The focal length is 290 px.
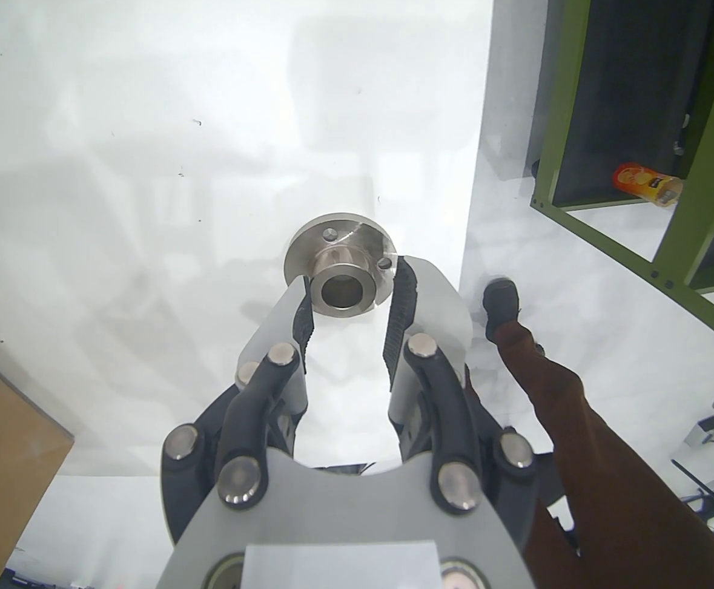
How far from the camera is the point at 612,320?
1.073 m

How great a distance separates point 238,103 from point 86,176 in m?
0.074

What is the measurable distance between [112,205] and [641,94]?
880 millimetres

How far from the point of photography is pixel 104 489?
155.1cm

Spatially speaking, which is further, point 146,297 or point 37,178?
point 146,297

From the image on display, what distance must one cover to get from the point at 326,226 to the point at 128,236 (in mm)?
93

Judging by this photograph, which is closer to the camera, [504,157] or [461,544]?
[461,544]

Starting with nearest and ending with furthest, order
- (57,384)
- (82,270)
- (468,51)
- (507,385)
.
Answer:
(468,51)
(82,270)
(57,384)
(507,385)

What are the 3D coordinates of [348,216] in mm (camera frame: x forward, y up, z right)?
(126, 34, -5)

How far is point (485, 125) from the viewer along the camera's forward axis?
0.647 meters

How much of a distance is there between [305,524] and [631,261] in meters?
0.580

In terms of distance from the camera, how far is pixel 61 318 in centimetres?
15.7

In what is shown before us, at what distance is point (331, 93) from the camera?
4.00 inches

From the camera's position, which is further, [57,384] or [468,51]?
[57,384]

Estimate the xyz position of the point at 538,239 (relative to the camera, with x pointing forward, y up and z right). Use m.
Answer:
(0.846, 0.161, 0.534)

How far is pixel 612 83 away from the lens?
1.679 ft

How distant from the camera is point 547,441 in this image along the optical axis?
5.015ft

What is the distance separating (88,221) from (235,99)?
9.0cm

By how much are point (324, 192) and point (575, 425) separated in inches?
31.06

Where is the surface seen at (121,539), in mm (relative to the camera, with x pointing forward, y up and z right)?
(1825, -1652, -1585)

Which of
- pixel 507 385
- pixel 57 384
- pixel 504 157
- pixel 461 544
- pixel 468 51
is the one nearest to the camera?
pixel 461 544

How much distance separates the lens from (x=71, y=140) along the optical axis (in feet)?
0.345

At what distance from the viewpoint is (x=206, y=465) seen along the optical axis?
66 mm
